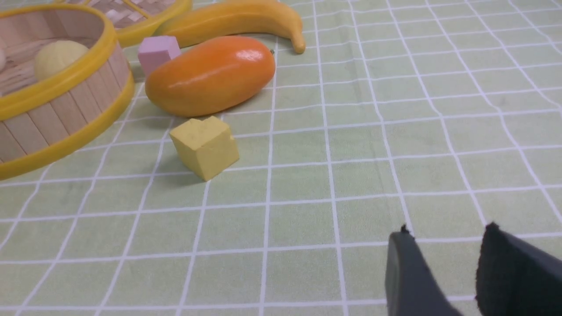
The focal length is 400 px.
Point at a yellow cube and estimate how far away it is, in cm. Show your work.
Position in the image: (203, 141)
Endpoints: (191, 119), (221, 171)
Size in pixels = sqrt((221 - 191)^2 + (171 - 119)^2) = 60 px
True size ≈ 4.9 cm
Depth = focal length * true size / size in pixels = 400 * 4.9 / 60 = 32.7 cm
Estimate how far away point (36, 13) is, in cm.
46.1
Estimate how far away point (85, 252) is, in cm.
28.2
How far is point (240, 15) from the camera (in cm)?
48.3
